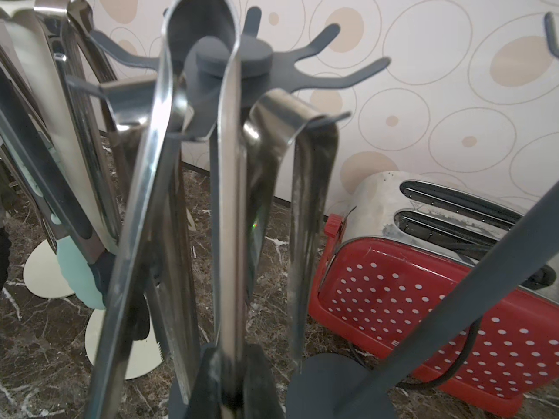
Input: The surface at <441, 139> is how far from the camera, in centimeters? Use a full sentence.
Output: The surface at <441, 139> sits 50.7cm from the camera.
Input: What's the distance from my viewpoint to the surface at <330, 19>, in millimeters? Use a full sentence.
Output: The z-distance from the camera to the surface at <330, 19> is 448mm.
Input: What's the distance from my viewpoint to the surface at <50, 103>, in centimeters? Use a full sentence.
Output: The surface at <50, 103> sits 16.5cm from the camera.
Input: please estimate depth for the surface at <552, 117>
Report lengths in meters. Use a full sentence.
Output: The distance from the camera to the surface at <552, 117> is 0.444m.
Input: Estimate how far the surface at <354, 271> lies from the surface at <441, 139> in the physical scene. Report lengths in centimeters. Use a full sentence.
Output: The distance of the surface at <441, 139> from the surface at <354, 271> is about 27.2cm.
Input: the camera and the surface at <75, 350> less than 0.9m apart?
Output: yes
